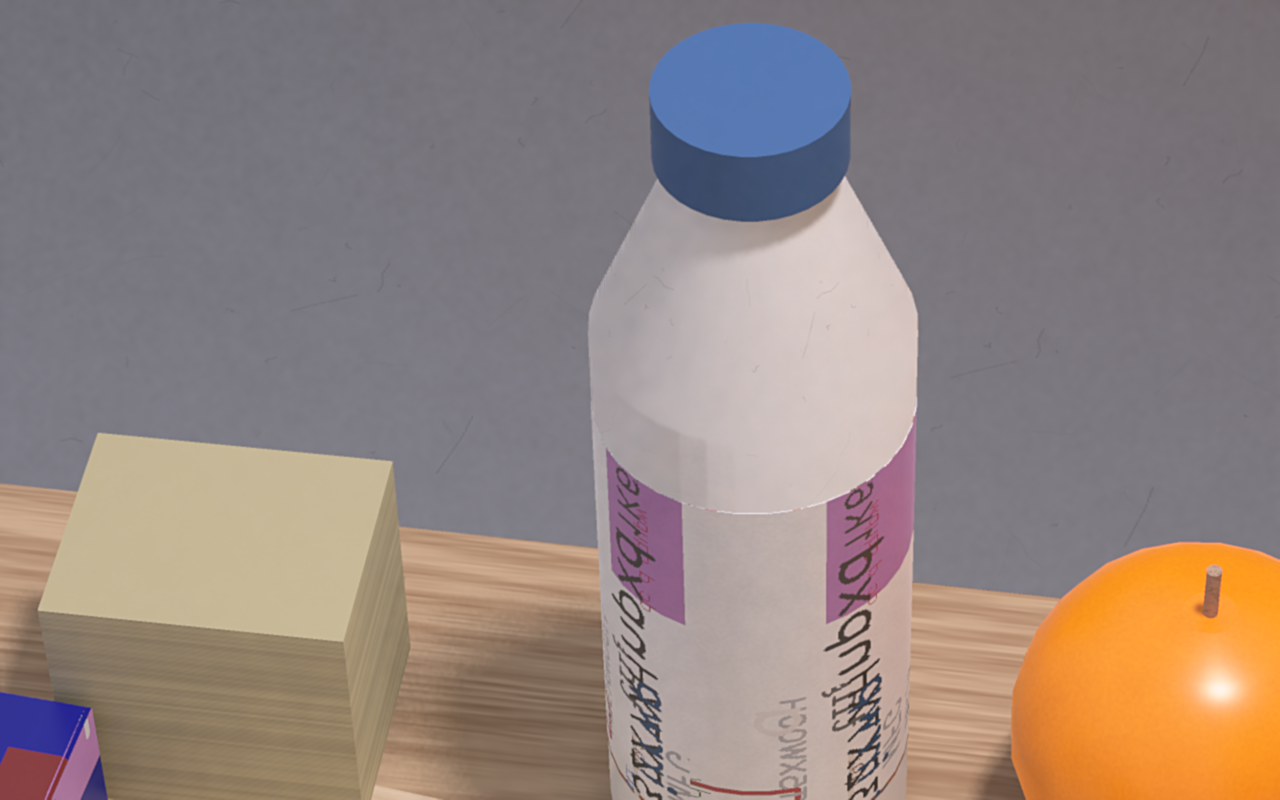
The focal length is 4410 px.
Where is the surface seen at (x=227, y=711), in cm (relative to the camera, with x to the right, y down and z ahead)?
(-7.0, 5.3, 74.7)

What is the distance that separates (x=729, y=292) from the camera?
0.66 meters

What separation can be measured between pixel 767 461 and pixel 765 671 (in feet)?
0.16

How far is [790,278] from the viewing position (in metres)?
0.66

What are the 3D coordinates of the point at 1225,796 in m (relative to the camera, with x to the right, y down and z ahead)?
(0.094, 0.064, 0.706)

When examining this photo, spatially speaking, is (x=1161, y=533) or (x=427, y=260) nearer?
(x=1161, y=533)

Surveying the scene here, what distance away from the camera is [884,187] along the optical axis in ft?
6.68

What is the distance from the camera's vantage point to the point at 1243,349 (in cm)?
195.6

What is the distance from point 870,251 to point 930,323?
1304mm

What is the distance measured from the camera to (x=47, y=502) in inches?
32.41

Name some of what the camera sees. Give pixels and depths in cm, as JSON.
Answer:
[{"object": "block", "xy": [230, 619], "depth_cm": 73.3}]

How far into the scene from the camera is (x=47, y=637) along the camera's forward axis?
29.16 inches

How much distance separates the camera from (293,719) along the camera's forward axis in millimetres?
746

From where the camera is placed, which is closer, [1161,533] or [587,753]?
[587,753]

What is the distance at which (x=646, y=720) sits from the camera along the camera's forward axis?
729 millimetres

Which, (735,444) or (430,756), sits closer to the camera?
(735,444)

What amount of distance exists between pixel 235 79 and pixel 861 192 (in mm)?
308

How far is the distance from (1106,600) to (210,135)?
54.66 inches
